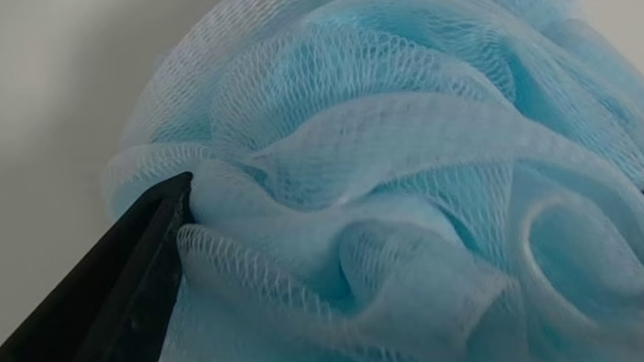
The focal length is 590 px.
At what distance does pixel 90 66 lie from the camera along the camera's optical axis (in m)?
0.20

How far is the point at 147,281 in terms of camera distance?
9.4 cm

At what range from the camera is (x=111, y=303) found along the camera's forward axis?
0.09 meters

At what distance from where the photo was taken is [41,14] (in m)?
0.20

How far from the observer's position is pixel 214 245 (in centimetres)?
10.1

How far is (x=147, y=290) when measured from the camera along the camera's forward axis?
0.307 feet

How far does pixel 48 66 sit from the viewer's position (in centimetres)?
20.1

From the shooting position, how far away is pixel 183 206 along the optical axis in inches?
4.28

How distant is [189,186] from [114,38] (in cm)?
11.3

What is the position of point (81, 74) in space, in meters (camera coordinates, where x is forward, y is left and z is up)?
(0.201, 0.078, 0.034)

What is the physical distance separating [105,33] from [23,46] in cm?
2.6

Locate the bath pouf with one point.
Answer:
[421, 243]

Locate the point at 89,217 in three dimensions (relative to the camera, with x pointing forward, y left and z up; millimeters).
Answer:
(197, 75, -12)
